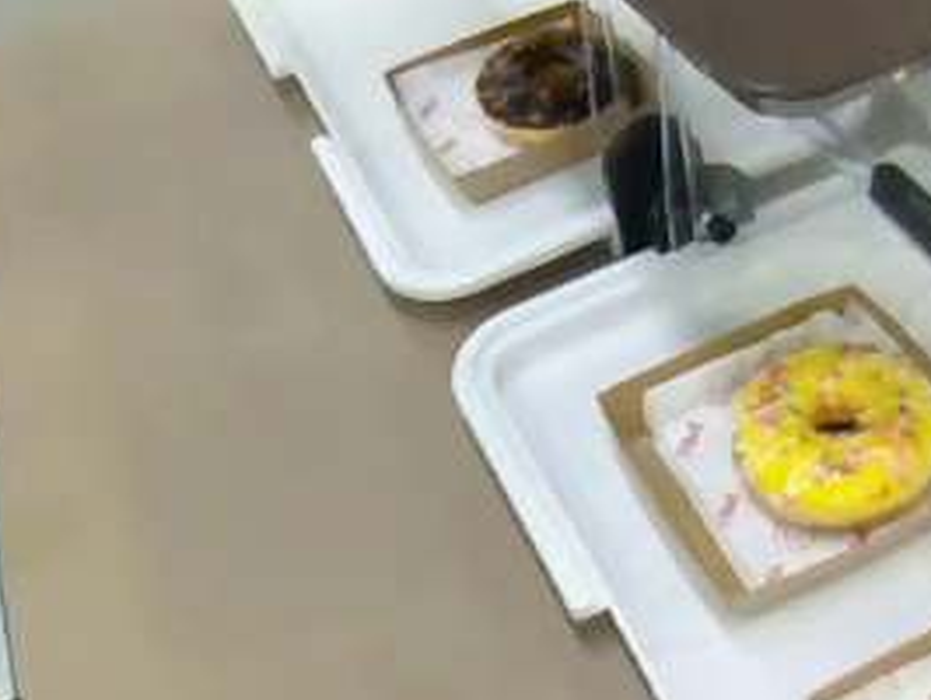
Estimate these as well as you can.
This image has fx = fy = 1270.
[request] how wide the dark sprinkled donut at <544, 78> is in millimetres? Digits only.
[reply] 89
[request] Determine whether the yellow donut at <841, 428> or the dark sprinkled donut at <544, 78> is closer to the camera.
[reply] yellow donut
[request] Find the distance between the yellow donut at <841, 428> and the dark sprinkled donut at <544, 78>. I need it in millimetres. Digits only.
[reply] 324
